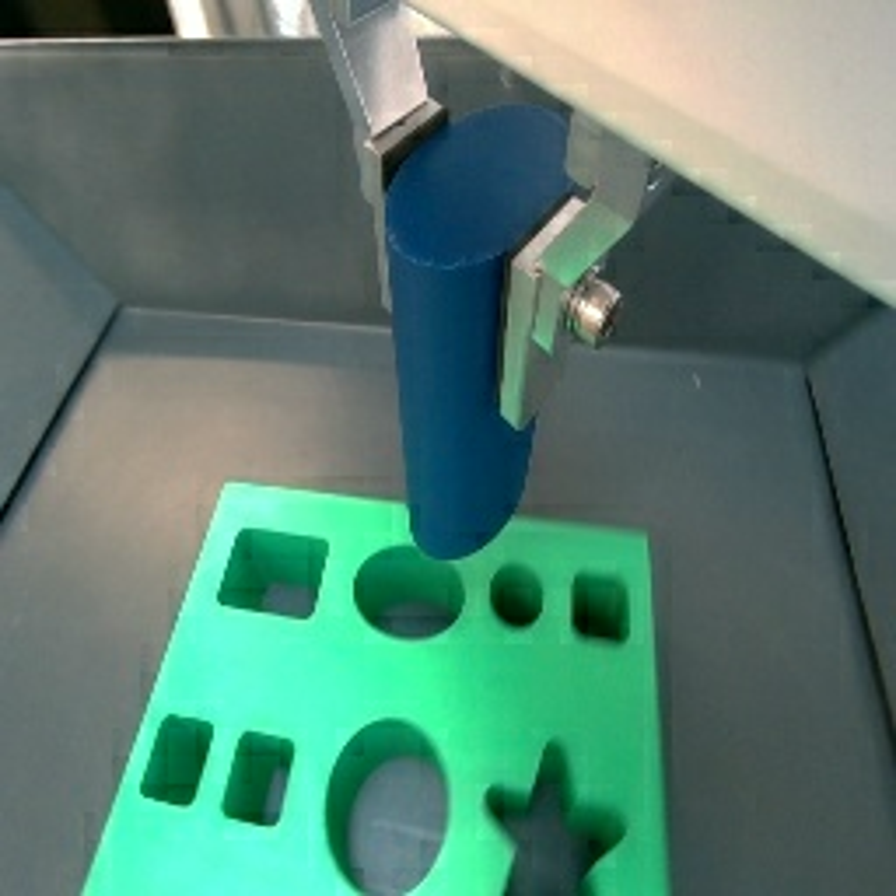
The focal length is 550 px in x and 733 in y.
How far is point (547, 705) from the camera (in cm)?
24.2
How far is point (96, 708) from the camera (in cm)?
30.5
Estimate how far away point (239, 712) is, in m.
0.249
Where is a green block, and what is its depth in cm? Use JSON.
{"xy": [281, 673], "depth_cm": 25.6}
